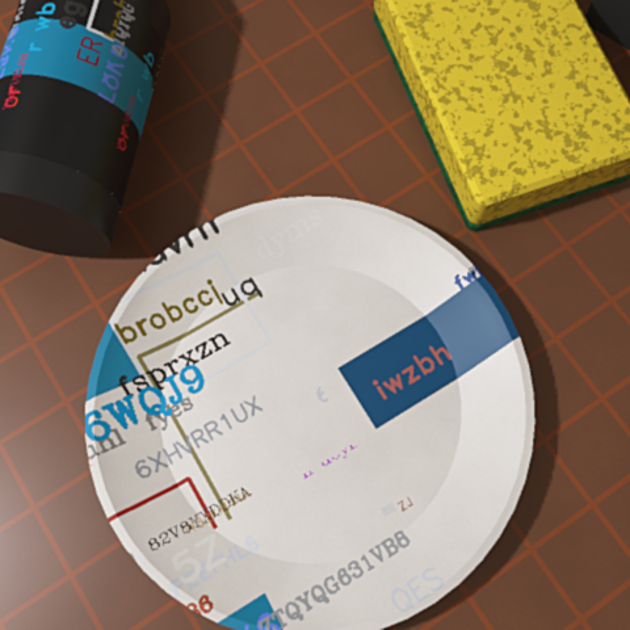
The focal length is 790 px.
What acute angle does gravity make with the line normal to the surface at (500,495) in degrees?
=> 30
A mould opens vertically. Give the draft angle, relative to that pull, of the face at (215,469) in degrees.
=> 90
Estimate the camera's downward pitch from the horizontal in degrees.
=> 73
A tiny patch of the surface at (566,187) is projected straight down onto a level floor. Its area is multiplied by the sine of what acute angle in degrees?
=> 0
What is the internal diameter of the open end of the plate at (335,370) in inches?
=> 6.0
